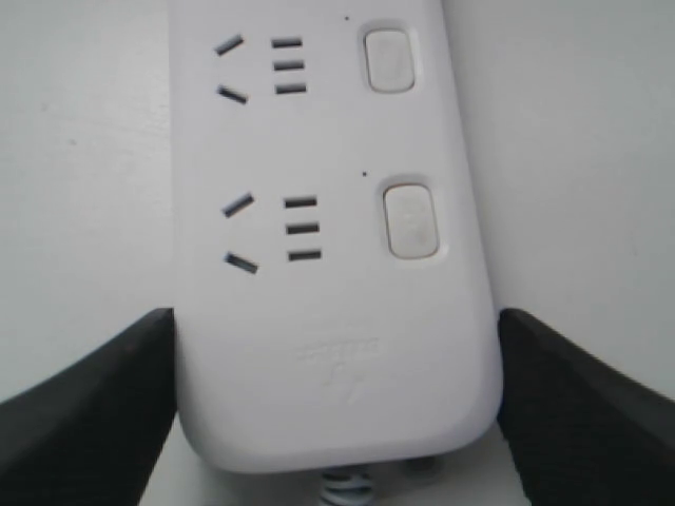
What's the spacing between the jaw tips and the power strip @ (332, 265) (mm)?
27 mm

